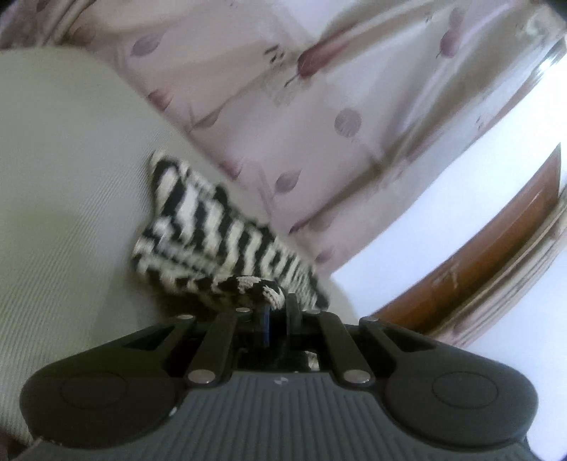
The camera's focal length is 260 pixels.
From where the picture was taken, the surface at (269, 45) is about 49.2cm away.
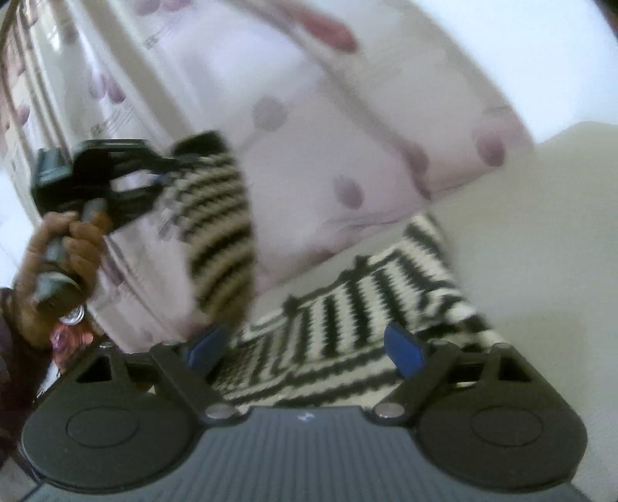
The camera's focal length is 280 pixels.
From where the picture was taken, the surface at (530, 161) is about 34.6cm away.
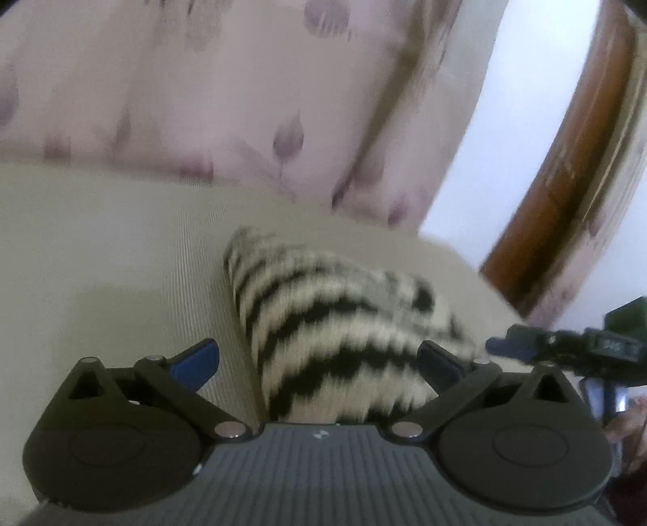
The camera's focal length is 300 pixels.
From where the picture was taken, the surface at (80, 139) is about 31.3cm away.
